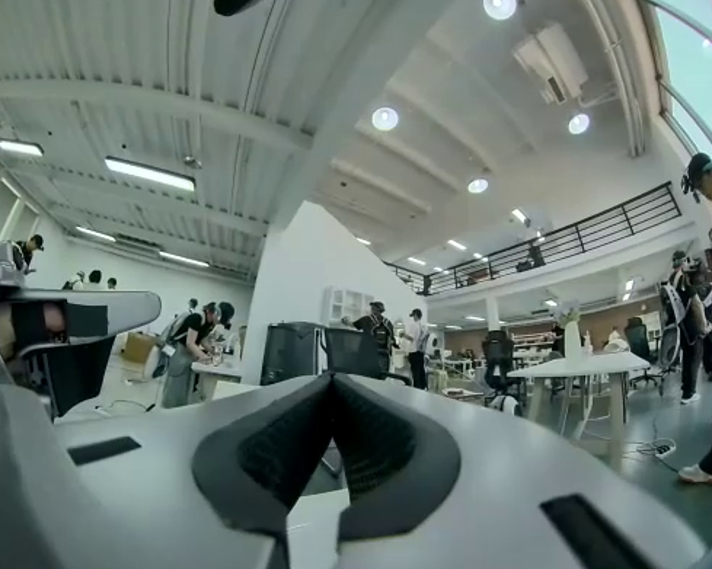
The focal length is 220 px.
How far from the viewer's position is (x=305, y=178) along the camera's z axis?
6.349 feet

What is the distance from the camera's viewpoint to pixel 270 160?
1.98 metres

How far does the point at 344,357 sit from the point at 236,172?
2.29 m

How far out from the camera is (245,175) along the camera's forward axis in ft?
7.09

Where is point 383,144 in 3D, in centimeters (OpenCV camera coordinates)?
(75.0, -349.6, 490.9)

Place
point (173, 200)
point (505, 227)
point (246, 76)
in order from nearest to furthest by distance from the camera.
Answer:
point (246, 76), point (173, 200), point (505, 227)

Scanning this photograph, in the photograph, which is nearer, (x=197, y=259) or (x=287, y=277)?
(x=287, y=277)

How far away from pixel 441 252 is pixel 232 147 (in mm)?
7157

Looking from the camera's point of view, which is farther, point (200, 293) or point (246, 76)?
point (200, 293)

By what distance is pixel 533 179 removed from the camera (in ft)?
15.19

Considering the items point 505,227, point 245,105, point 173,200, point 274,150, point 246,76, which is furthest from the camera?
point 505,227

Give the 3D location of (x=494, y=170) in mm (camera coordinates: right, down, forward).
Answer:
(4053, -3185, 5365)

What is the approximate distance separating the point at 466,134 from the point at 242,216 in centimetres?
532.6

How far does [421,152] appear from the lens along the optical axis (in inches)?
201.73

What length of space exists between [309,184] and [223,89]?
115.3 cm

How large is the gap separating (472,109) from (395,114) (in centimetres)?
206.2

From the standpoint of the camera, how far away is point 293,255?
333.0 centimetres

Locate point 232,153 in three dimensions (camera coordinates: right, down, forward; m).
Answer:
(-1.273, -1.359, 1.842)

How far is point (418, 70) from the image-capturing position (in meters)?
3.05

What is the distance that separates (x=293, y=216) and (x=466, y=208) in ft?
18.75

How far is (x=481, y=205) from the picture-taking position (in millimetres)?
5835

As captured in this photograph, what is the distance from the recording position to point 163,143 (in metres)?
1.55
